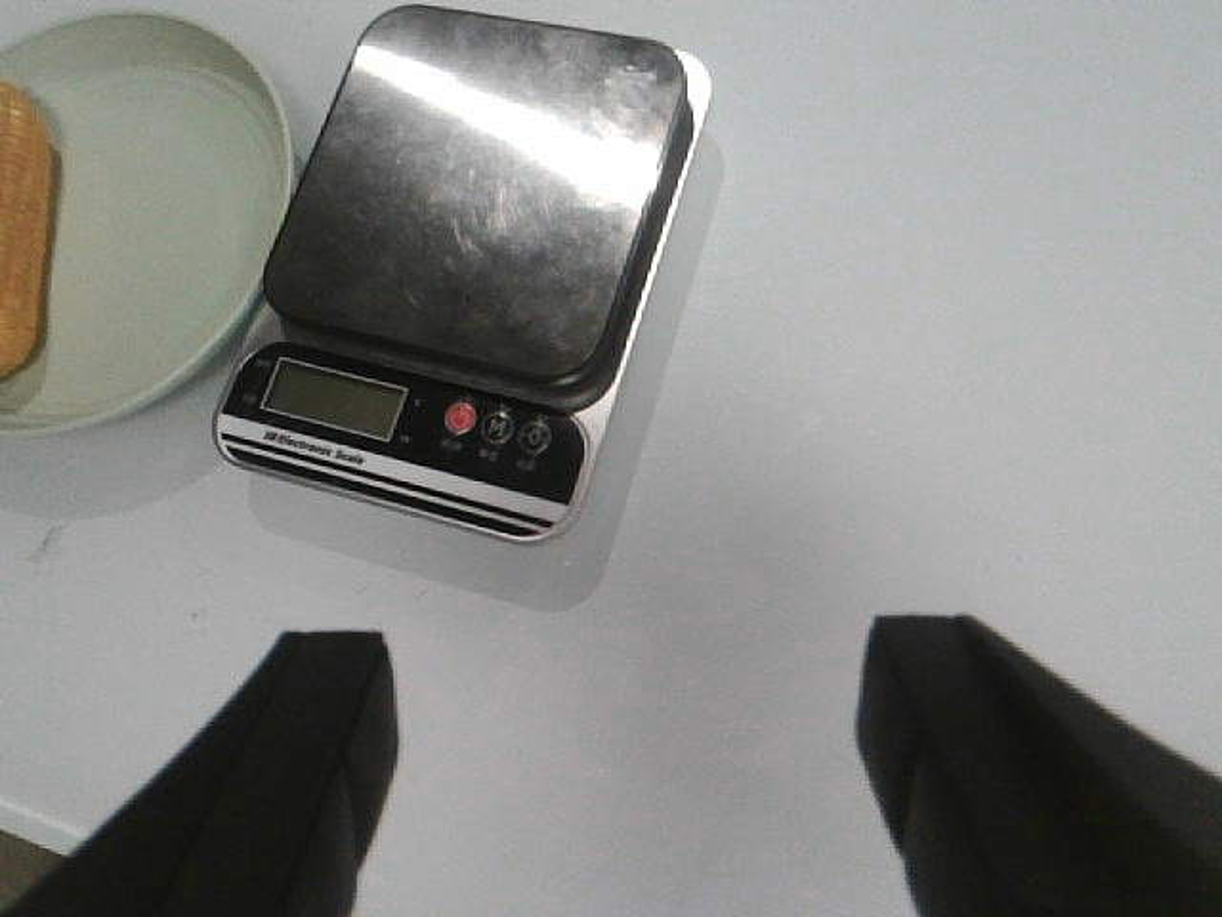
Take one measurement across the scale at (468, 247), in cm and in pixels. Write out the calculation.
Real size ≈ 14.2 cm
Edge pixels: (290, 204), (640, 314)
Apparent size = √((640 - 290)² + (314 - 204)²) = 367 px
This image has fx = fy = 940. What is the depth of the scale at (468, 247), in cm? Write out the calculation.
Depth = focal length × real size / apparent size = 940 × 14.2 / 367 = 36.4 cm
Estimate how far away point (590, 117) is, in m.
0.354
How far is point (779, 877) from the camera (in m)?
0.303
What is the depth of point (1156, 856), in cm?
7.1
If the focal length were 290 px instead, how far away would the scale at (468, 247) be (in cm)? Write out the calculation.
Depth = focal length × real size / apparent size = 290 × 14.2 / 367 = 11.2 cm
